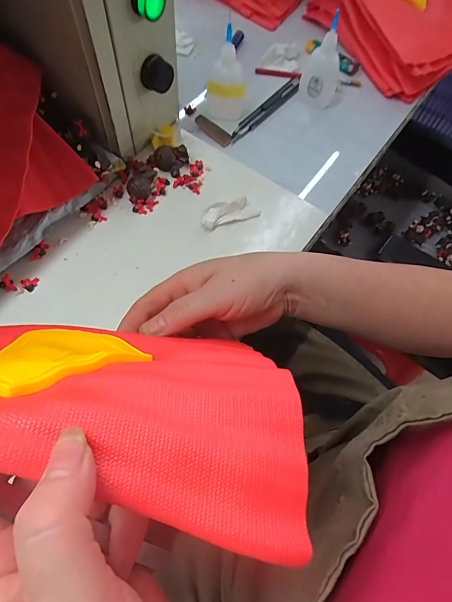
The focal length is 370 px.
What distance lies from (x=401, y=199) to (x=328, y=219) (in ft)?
1.637

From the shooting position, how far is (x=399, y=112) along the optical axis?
1.629 feet

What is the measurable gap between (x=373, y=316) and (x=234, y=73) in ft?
1.049

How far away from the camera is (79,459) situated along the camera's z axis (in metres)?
0.129

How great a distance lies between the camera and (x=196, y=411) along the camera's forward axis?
0.163 meters

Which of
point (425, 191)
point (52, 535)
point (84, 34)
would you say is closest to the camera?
point (52, 535)

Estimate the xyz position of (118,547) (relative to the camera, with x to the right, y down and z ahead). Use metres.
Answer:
(-0.046, 0.106, 0.157)

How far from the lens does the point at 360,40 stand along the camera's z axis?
49.8cm

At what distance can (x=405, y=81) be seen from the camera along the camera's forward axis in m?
0.468

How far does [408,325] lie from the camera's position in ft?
1.038

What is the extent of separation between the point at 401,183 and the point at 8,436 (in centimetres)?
89.6

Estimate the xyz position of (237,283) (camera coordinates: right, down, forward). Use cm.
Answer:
(0.9, -1.3, 26.5)

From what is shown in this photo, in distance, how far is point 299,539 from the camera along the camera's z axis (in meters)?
0.141

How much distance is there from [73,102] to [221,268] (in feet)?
0.833

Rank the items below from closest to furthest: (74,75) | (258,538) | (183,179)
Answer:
(258,538), (74,75), (183,179)

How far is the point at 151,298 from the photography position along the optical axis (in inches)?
11.16

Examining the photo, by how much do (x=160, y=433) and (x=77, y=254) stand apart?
0.871 ft

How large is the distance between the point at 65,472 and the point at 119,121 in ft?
1.140

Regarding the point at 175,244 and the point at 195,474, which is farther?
the point at 175,244

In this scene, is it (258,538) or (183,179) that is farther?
(183,179)

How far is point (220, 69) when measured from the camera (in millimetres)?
416

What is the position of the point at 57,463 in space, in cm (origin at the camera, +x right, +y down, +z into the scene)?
(-5.8, 5.6, 12.6)

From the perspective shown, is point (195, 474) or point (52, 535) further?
point (195, 474)
